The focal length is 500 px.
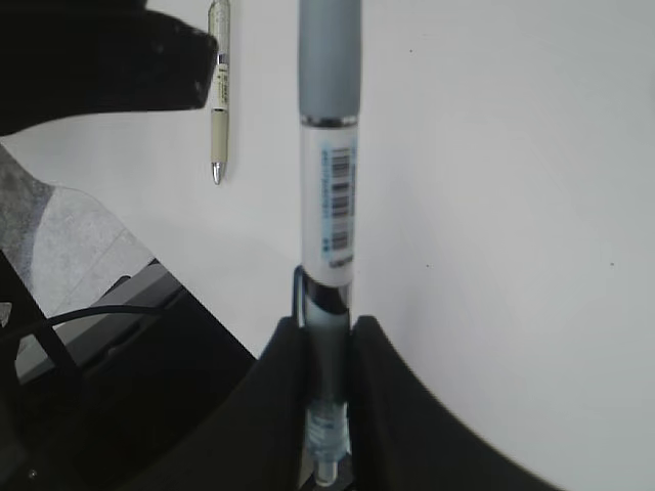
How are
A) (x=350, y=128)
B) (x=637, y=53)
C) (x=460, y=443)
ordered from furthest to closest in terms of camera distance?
(x=637, y=53) → (x=350, y=128) → (x=460, y=443)

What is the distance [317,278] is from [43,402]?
533 millimetres

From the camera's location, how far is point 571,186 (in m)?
0.349

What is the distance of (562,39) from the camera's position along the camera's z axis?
34.9cm

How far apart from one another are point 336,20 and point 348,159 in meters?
0.024

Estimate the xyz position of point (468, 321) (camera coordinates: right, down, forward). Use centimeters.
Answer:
(9.9, 6.8, 35.9)

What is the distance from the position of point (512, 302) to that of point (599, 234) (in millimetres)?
74

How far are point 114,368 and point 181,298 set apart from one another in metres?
0.141

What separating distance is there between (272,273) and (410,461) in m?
0.321

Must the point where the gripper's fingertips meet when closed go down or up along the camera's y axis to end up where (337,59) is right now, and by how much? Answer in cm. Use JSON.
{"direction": "up", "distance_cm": 5.4}

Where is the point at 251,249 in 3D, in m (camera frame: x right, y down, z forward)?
(-0.060, 0.017, 0.382)

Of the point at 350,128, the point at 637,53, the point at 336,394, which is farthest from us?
the point at 637,53

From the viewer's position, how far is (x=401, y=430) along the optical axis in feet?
0.237

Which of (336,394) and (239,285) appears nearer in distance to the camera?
(336,394)

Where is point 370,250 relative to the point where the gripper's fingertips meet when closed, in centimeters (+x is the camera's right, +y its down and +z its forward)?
(3.1, -0.8, 24.8)

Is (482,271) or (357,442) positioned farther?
(482,271)

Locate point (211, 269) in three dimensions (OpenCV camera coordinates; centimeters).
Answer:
(-9.1, 3.3, 38.8)

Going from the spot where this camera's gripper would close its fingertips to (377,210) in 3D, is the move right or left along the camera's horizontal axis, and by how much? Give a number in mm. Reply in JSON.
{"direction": "right", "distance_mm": 36}

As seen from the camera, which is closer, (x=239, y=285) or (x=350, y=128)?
(x=350, y=128)

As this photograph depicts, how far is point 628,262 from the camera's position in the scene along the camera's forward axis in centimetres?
34.4

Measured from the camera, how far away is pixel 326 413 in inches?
4.40

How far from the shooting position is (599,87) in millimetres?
346

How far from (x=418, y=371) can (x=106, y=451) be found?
34.8 centimetres

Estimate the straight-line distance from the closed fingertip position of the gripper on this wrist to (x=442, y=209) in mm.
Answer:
257

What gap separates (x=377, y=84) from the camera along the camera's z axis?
368mm

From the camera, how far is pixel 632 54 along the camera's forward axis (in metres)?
0.343

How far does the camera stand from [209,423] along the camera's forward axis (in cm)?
7.4
